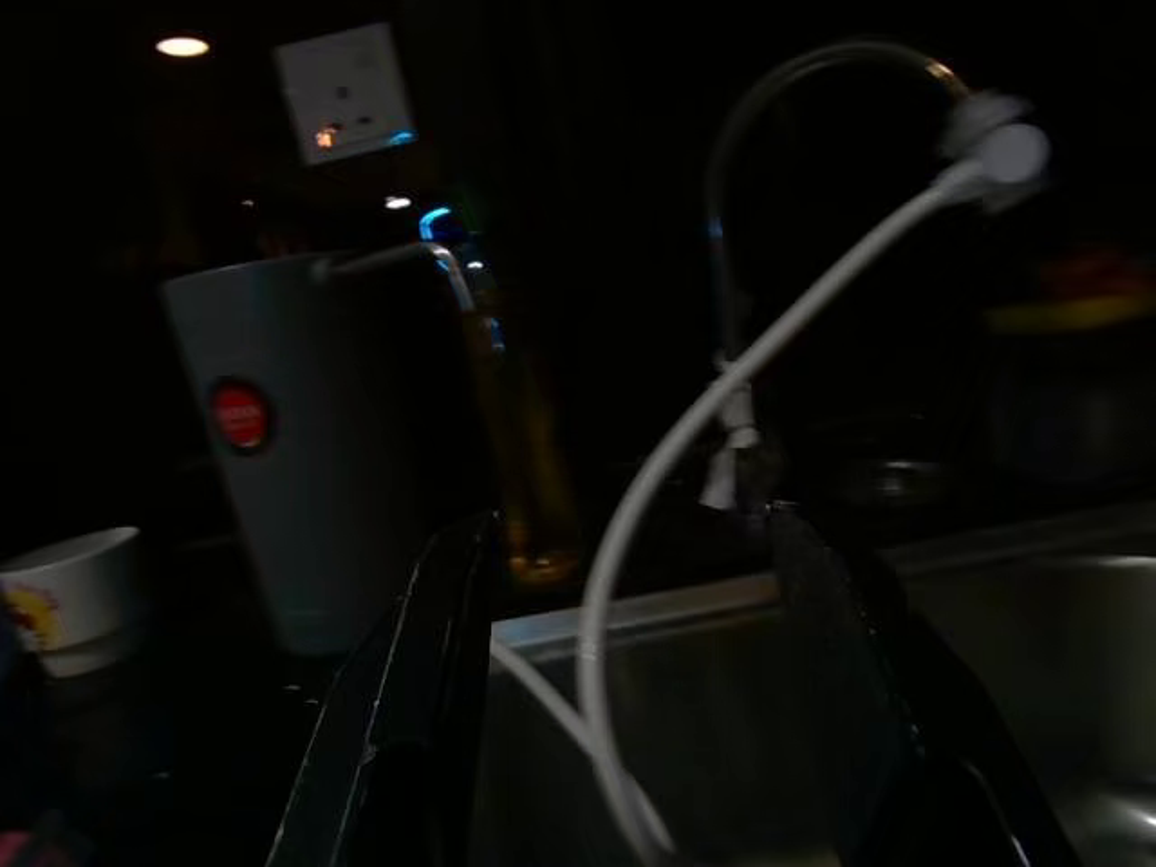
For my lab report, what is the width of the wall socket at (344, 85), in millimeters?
84 mm.

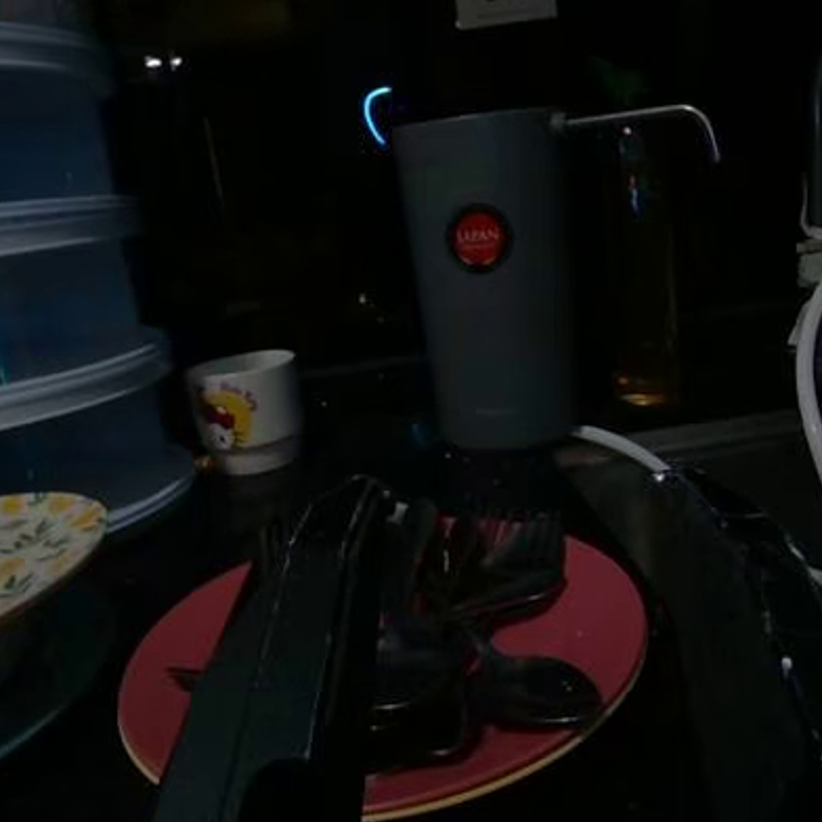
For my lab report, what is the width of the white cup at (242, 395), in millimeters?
78 mm.

